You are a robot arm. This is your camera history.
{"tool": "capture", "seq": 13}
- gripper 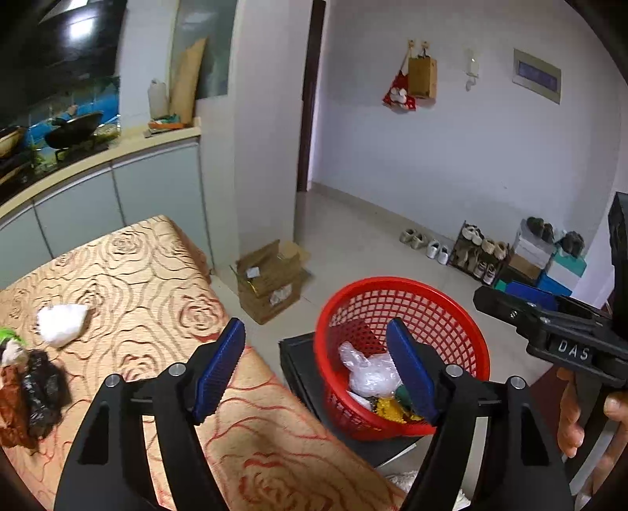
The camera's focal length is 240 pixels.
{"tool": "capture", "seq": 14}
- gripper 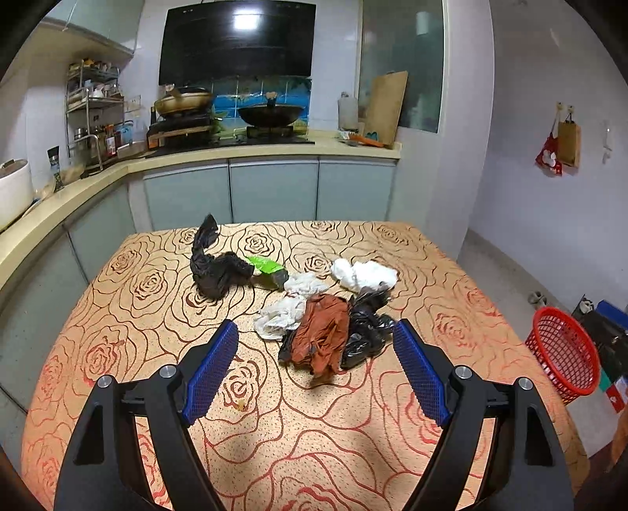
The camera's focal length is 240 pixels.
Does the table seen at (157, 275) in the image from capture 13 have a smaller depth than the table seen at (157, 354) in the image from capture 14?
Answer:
no
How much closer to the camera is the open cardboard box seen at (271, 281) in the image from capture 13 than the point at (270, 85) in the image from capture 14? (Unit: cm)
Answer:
15.3
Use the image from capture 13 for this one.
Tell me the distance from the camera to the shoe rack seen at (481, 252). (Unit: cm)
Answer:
134.3
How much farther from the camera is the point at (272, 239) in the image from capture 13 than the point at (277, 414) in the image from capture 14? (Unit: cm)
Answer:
92.0
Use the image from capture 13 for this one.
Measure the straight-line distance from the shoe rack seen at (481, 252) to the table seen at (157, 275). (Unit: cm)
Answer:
171.1
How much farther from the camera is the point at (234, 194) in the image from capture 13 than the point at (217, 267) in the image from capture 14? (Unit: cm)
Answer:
54.1
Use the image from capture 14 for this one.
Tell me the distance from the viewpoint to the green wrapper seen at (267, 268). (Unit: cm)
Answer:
29.5
